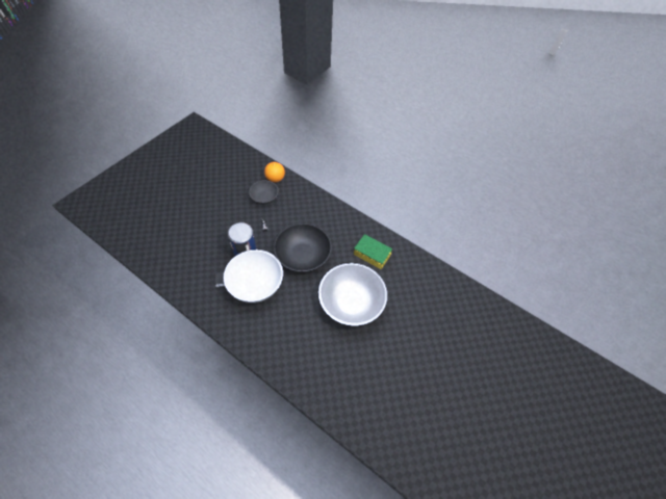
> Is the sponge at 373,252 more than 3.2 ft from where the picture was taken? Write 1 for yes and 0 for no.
1
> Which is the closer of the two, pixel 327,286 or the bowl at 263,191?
pixel 327,286
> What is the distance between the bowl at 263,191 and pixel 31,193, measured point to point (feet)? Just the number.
5.5
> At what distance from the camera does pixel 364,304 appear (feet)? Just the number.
3.9
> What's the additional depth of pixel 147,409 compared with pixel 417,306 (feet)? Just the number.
1.5
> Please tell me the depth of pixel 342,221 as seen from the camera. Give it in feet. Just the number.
4.5
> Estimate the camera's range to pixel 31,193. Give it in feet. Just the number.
7.4
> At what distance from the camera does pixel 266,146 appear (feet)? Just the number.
8.3
